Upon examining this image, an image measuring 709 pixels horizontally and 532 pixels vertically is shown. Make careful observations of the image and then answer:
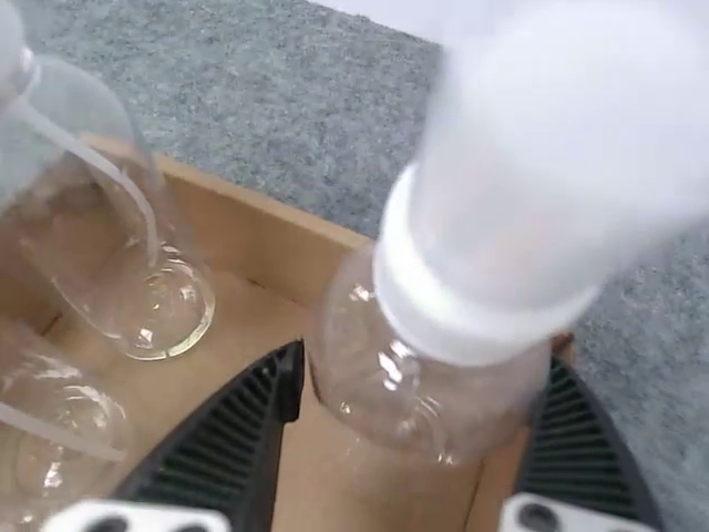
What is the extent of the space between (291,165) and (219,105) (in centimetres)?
7.2

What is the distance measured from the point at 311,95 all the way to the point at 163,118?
0.094 metres

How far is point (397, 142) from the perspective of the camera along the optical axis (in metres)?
0.304

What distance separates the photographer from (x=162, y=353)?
218 mm

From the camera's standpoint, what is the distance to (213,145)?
0.987ft

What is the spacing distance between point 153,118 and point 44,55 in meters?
0.105

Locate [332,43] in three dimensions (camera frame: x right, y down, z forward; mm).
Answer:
(-22, -155, 349)

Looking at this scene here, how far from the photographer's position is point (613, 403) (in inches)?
8.41

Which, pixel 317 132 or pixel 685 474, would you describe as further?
pixel 317 132

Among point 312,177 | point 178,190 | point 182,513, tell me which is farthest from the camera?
point 312,177

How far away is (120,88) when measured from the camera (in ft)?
1.064

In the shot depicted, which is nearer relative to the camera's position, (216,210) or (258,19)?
(216,210)

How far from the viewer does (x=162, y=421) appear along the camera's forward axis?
0.209 metres

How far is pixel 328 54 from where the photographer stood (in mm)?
345

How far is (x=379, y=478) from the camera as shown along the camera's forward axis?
0.205m

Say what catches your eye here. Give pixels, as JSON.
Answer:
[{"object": "box floor", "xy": [278, 333]}]

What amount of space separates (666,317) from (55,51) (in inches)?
16.03

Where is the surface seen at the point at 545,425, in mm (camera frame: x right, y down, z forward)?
(35, 30, 97)
